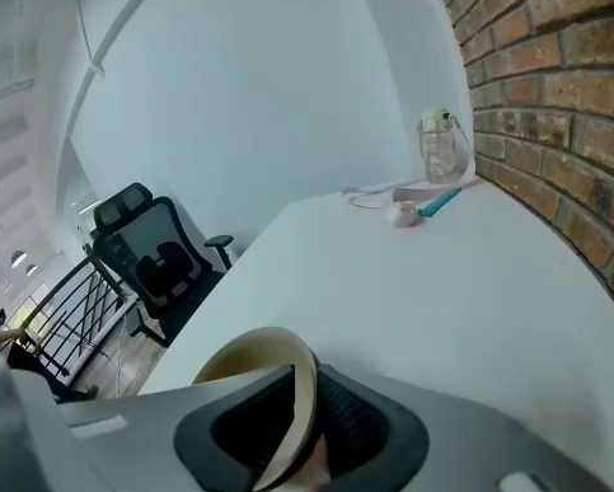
does the surface at (352,262) sit closer to the lens than the surface at (216,215) does
A. No
B. Yes
Answer: B. Yes
What's the z-distance of the surface at (345,125) from the camera?
A. 35.9cm
B. 109.4cm
C. 20.5cm
D. 62.6cm
Answer: D. 62.6cm
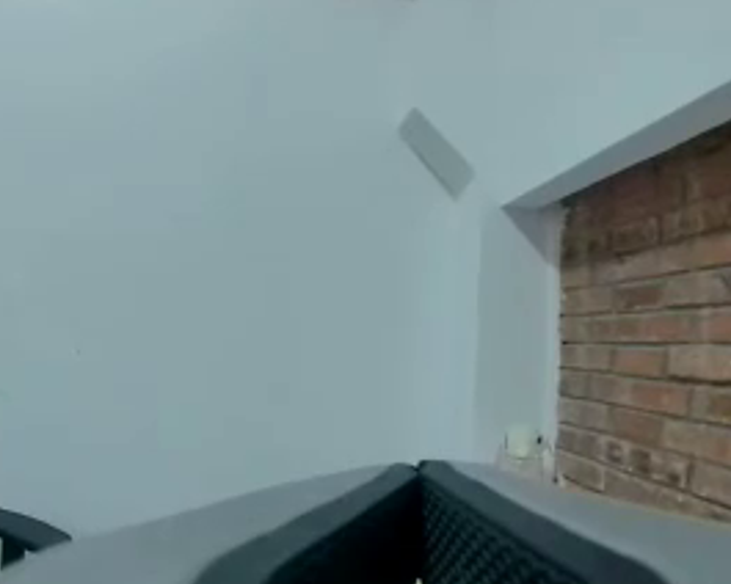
does the surface at (616,373) sit closer to the lens than the surface at (547,577) does
A. No
B. Yes
Answer: A. No
What's the z-distance of the surface at (448,216) from the camera?
A. 24.3cm
B. 100.2cm
C. 203.3cm
D. 49.4cm
Answer: B. 100.2cm
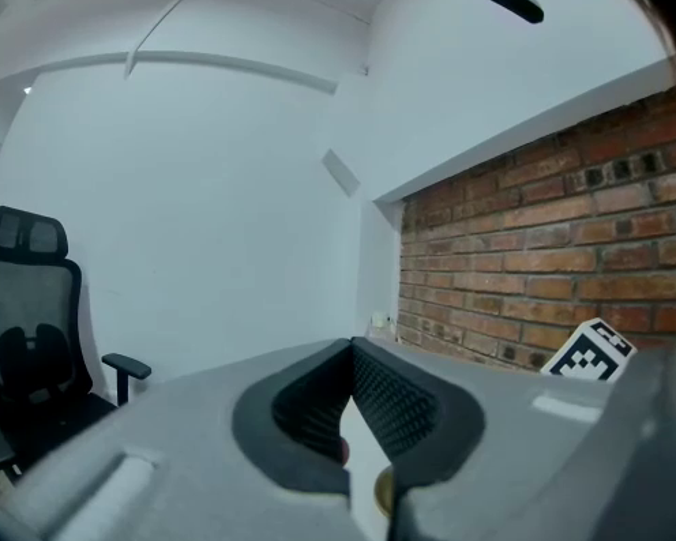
does the surface at (481,101) sit closer to the lens than the surface at (327,228) does
A. No
B. Yes
Answer: B. Yes
What's the z-distance of the surface at (469,138) from the camera?
A. 23.6cm
B. 63.4cm
C. 104.0cm
D. 38.7cm
Answer: D. 38.7cm
